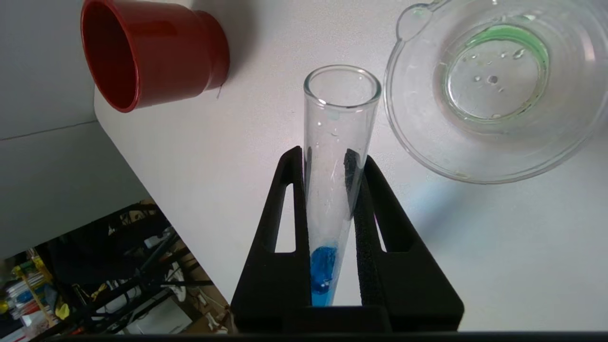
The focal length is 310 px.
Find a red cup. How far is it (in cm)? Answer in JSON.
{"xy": [155, 44], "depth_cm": 21.5}
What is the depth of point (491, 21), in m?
0.16
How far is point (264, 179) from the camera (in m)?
0.31
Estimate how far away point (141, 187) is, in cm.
86.0
